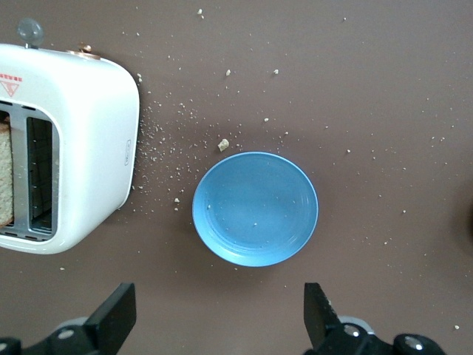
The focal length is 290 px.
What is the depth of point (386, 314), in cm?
53.9
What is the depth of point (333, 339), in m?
0.10
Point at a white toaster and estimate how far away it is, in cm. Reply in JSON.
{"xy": [80, 140], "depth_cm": 28.8}
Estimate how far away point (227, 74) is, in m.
0.41
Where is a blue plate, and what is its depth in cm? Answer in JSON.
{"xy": [256, 208], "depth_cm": 46.7}
